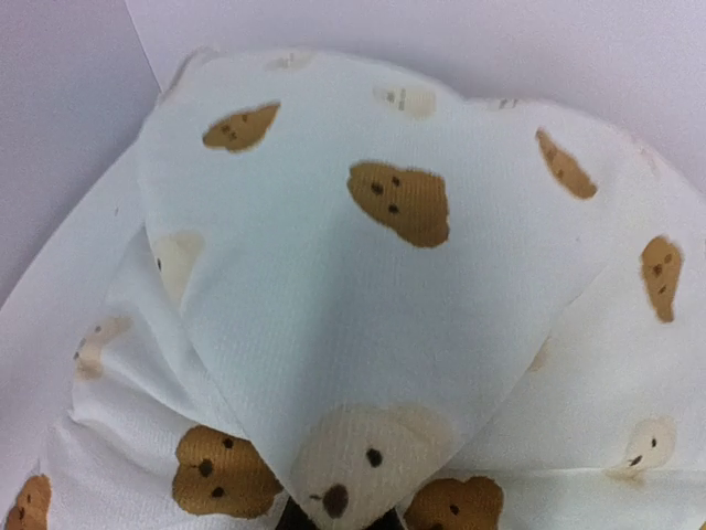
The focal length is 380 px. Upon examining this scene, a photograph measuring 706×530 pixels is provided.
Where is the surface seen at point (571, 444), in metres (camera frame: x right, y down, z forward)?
(0.093, 0.073, 0.124)

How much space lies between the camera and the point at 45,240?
45.6 cm

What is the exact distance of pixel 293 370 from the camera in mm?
95

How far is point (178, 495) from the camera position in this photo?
0.093 meters

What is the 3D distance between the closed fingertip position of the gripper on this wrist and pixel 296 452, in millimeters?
19

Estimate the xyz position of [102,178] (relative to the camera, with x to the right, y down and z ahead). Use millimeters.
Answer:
(-379, -136, 498)

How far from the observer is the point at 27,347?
0.358 metres

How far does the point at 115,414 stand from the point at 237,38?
1.508ft

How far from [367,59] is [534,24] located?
0.586 ft

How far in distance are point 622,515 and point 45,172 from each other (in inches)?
26.80

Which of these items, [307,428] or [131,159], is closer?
[307,428]

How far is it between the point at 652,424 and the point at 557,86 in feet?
0.972

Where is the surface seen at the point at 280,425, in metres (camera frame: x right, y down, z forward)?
(-0.016, 0.038, 0.085)

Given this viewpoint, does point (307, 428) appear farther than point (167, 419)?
No

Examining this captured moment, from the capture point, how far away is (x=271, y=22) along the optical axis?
1.230 feet

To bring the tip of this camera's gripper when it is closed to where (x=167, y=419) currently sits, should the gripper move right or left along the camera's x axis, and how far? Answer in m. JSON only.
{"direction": "left", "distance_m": 0.059}

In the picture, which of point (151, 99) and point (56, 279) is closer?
point (56, 279)

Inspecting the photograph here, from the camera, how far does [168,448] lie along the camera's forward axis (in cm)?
10.4

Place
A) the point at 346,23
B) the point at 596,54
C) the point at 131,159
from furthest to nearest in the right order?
the point at 131,159 → the point at 346,23 → the point at 596,54

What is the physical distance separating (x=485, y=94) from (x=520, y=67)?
4.9 centimetres

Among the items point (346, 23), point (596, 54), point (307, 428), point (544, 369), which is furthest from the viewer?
point (346, 23)

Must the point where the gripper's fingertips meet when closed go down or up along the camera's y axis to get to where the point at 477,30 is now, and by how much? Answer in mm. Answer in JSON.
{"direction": "up", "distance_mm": 266}

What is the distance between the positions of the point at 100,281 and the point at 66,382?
0.434 ft

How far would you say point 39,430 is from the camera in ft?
1.004

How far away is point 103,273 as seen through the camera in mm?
408

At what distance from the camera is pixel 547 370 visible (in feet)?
0.463

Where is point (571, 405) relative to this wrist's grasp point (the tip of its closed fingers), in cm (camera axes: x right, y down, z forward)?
(9.6, 0.7, 3.9)
